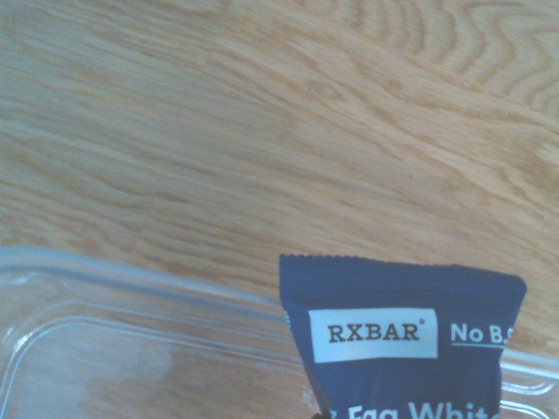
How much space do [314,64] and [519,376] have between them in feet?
0.541

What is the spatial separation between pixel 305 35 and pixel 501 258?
0.134m

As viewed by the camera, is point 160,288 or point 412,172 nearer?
point 160,288

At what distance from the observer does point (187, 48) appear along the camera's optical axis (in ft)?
0.746

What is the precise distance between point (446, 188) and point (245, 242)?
0.313 feet

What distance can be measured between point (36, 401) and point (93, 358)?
0.024 metres

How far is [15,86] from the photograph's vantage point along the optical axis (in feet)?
0.691

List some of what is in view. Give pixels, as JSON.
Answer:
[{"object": "protein bar", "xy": [398, 343]}]

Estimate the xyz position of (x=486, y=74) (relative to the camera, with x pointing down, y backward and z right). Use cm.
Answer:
(-6.2, -25.5, 9.8)

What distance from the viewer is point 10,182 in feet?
0.671

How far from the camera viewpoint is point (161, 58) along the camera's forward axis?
0.736ft

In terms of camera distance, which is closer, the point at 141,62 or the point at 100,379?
the point at 100,379

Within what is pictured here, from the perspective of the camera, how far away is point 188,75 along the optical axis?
22.6cm

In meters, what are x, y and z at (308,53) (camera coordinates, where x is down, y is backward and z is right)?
(-0.068, -0.238, 0.013)

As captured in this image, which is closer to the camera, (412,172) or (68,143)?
(68,143)

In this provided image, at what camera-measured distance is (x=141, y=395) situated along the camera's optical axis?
0.201m

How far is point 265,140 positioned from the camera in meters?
0.228

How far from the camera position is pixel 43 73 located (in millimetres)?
214
